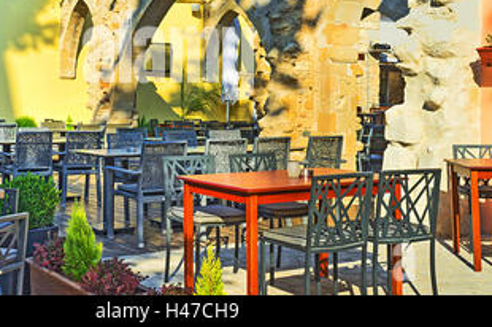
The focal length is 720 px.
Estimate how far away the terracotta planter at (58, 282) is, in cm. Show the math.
Endpoints: (29, 292), (89, 293)
Actual size ≈ 24.9 cm
Size in the image = √((89 − 29)² + (293 − 292)²) = 60 px
Depth = focal length × actual size ÷ size in the image = 720 × 24.9 ÷ 60 = 298.8 cm
